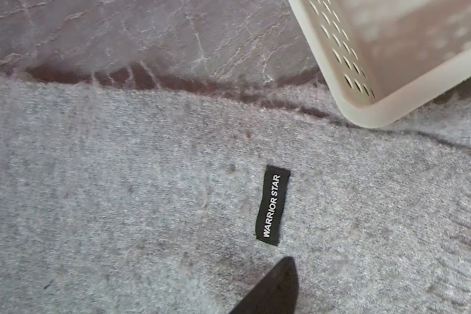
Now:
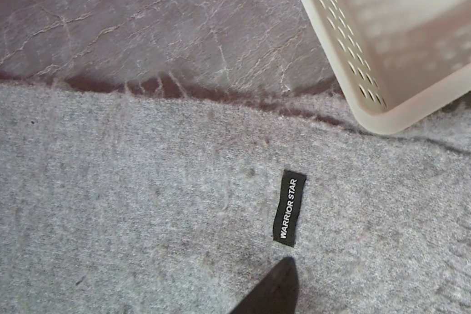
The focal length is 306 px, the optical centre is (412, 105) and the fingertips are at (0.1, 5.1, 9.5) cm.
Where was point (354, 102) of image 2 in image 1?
[338, 93]
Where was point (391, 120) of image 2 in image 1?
[379, 112]
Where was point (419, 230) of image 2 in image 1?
[410, 227]
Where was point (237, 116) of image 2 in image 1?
[215, 108]
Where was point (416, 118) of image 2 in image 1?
[406, 110]
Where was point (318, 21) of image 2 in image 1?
[300, 6]
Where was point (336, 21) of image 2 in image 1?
[320, 7]
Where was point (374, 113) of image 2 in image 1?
[360, 105]
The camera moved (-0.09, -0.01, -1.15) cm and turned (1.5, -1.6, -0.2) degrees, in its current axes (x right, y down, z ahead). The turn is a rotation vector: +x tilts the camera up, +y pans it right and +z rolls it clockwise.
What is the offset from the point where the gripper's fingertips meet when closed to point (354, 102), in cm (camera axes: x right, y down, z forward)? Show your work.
Same point in image 1: (338, 93)
Lens distortion: small
With the camera's turn undone = (338, 93) rotated by (-1.5, 1.6, 0.2) degrees = (347, 101)
Shift in x = 347 - 354 = -7 px, too small to triangulate
Estimated depth: about 15.8 cm
Right of the camera = (x - centre x) * depth / focal length = (354 - 412) * 15.8 / 306 = -3.0 cm
Down from the camera = (y - centre y) * depth / focal length = (102 - 105) * 15.8 / 306 = -0.2 cm
Offset = (right, down, depth) - fingertips = (-3.0, -0.2, 15.8) - (0.1, 5.1, 9.5) = (-3.1, -5.3, 6.3) cm
Between the fingers? no
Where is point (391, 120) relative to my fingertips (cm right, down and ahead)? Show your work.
Same point in image 1: (379, 112)
Lens distortion: small
With the camera's turn undone = (379, 112) rotated by (-1.5, 1.6, 0.2) degrees = (388, 120)
Shift in x = 388 - 391 = -3 px, too small to triangulate
Estimated depth: about 15.5 cm
Right of the camera = (x - centre x) * depth / focal length = (391 - 412) * 15.5 / 306 = -1.1 cm
Down from the camera = (y - centre y) * depth / focal length = (120 - 105) * 15.5 / 306 = 0.8 cm
Offset = (right, down, depth) - fingertips = (-1.1, 0.8, 15.5) - (0.1, 5.1, 9.5) = (-1.2, -4.3, 6.0) cm
Between the fingers? no
